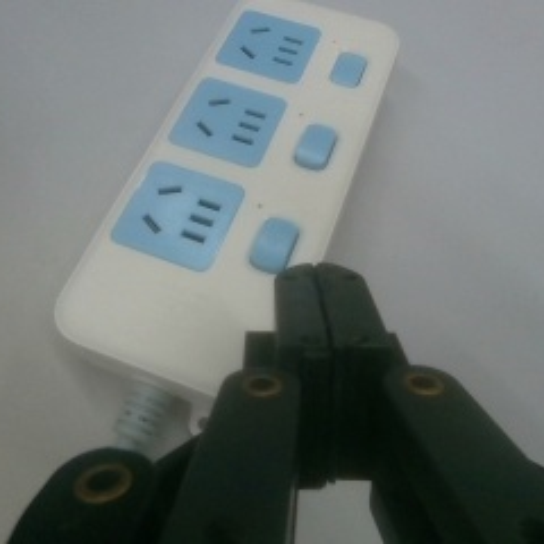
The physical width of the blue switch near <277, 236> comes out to 0.4 inches.
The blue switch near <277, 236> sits 6.1 inches from the camera.
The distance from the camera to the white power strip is 6.3 inches.
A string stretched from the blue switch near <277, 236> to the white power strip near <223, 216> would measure 0.8 inches.
